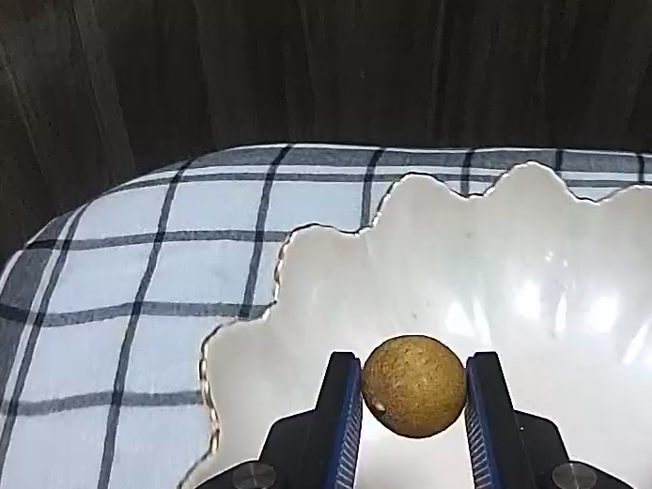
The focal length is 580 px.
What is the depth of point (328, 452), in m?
0.087
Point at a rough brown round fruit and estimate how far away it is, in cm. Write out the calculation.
Pixel: (412, 388)
Endpoints: (361, 387), (466, 387)
Span in the image = 466 - 361 = 105 px
True span ≈ 2.1 cm
Distance from the camera = focal length · true span / span in the image = 580 · 2.1 / 105 = 11.6 cm
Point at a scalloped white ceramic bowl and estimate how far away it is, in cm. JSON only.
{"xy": [608, 261], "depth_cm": 28.2}
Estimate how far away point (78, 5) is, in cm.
35.4
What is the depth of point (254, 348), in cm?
21.1
